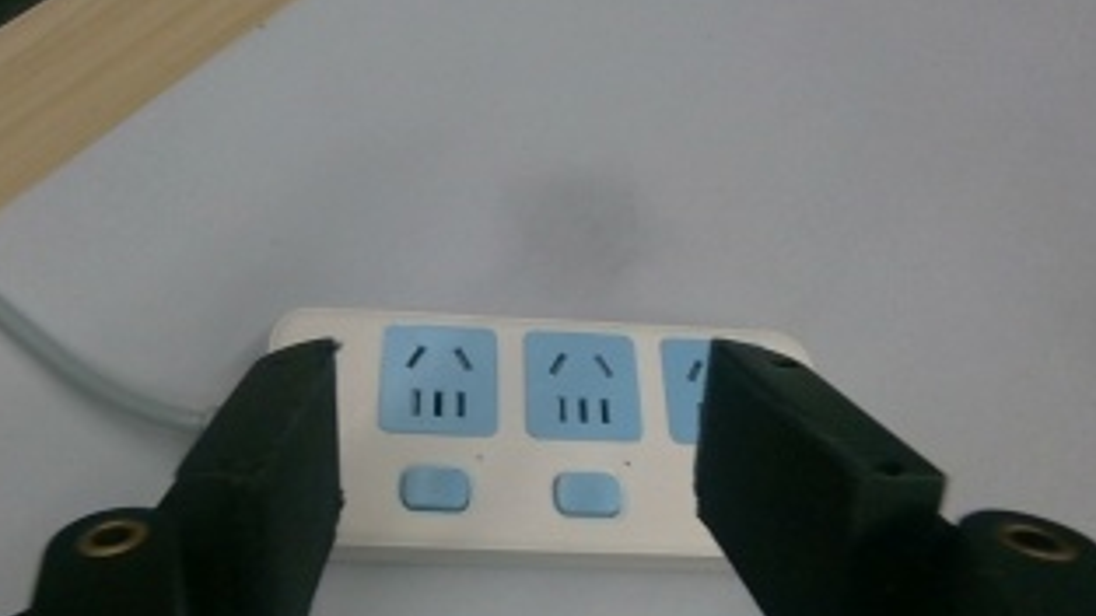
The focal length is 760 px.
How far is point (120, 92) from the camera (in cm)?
31.7
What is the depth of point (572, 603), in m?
0.228
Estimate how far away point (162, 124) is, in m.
0.288
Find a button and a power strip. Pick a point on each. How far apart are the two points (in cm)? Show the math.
Button: at (432, 484), depth ≈ 20.7 cm
Power strip: at (519, 421), depth ≈ 21.8 cm
Gap in the image plane ≈ 3.0 cm
Depth gap = 21.8 − 20.7 = 1.1 cm
Distance = √(gap in the image plane² + depth gap²) = √(3.0² + 1.1²) = 3.2 cm
